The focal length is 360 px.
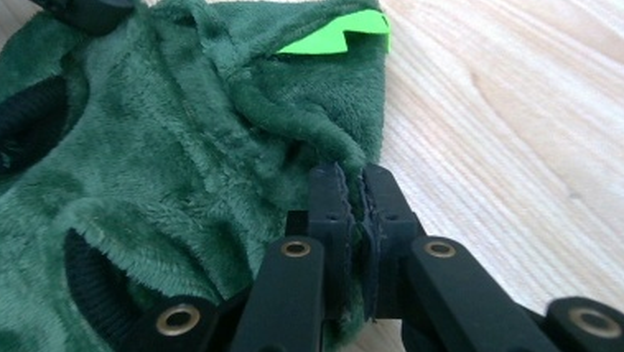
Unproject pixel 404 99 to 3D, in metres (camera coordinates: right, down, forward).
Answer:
(0.037, -0.031, 0.142)

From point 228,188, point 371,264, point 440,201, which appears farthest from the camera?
point 440,201

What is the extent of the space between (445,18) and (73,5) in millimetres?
149

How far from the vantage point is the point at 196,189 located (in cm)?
10.3

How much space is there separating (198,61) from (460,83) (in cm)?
10.4

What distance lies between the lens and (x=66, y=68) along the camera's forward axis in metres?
0.132

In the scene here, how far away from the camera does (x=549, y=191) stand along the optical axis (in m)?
0.125

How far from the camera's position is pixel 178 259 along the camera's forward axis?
93mm

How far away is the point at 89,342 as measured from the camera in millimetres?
90

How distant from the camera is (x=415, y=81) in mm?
145

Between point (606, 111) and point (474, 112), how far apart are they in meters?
0.049

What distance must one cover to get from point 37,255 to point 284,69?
9.1cm

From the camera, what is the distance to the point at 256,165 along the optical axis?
11.0 centimetres

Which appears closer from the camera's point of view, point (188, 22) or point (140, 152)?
point (140, 152)

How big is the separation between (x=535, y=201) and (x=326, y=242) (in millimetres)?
89

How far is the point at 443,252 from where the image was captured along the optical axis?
0.232 ft

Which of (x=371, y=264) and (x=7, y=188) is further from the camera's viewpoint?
(x=7, y=188)

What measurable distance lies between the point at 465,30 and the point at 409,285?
124 mm

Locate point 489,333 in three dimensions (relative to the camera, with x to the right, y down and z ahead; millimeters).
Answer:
(25, 22, 50)

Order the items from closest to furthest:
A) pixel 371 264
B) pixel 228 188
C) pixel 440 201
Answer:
pixel 371 264 < pixel 228 188 < pixel 440 201

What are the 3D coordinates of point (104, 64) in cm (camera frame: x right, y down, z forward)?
(-7.5, -4.0, 12.8)

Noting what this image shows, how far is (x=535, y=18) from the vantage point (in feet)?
0.489

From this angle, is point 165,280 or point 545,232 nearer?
point 165,280
